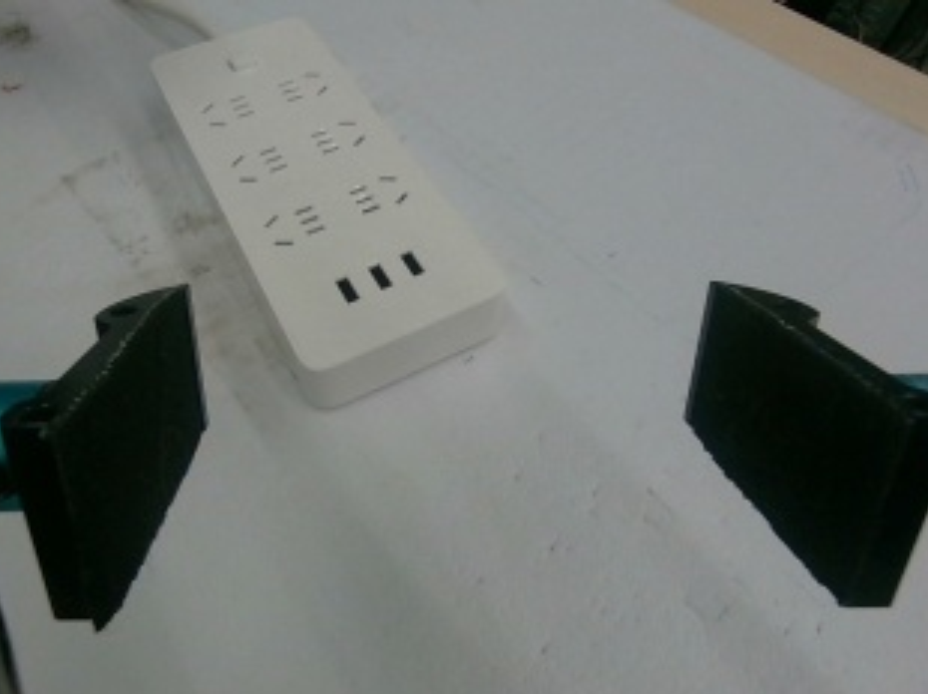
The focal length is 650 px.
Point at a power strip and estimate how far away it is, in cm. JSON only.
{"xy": [375, 273], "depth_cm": 25.2}
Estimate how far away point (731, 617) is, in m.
0.210
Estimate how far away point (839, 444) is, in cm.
8.0
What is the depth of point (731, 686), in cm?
19.9
